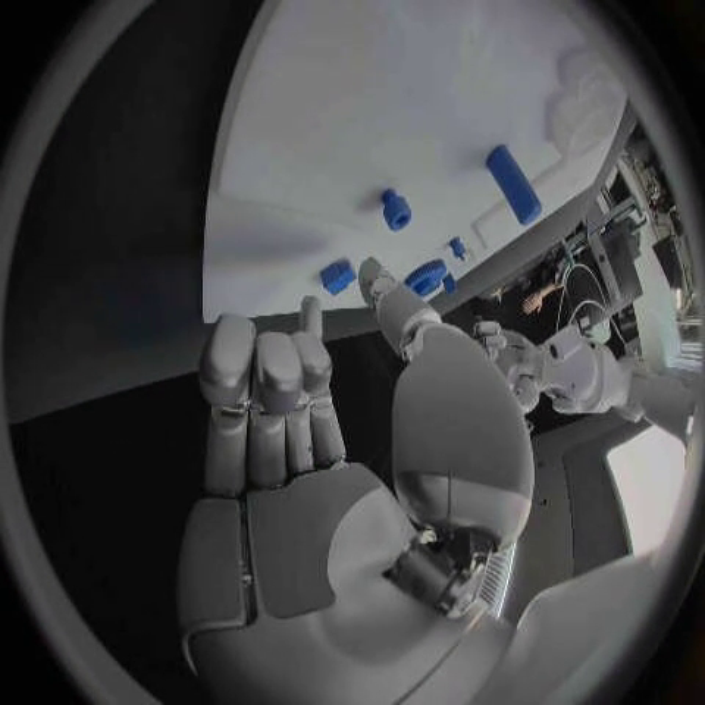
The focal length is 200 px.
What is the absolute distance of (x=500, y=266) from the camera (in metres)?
0.397

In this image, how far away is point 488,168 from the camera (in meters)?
0.083

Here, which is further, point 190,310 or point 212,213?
point 190,310

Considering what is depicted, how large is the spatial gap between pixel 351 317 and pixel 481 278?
0.383 metres

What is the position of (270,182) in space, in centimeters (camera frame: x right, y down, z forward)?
(-3.0, -5.2, 6.4)

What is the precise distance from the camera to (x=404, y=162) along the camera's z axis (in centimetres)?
7.6

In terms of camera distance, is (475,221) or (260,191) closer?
(260,191)

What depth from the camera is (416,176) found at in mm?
87

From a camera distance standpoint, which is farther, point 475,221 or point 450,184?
point 475,221

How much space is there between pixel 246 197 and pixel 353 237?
0.269 feet

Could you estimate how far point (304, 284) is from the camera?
16.3cm

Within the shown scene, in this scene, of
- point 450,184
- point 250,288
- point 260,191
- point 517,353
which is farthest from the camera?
point 517,353

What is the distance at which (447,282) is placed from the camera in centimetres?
29.0

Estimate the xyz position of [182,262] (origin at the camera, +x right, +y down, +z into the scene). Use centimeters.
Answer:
(-9.9, -4.2, 8.9)

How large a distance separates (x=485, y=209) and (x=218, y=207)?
21.5 cm

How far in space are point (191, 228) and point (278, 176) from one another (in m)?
0.055

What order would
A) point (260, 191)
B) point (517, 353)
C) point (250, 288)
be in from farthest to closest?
point (517, 353) → point (250, 288) → point (260, 191)

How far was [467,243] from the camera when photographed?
0.676 feet

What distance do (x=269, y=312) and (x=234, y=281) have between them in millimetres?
59

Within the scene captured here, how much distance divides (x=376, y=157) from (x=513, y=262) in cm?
56.9

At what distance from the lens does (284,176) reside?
6.4 cm

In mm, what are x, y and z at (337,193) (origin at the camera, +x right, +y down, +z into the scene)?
(-5, -58, 81)

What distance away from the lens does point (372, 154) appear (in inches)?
2.68
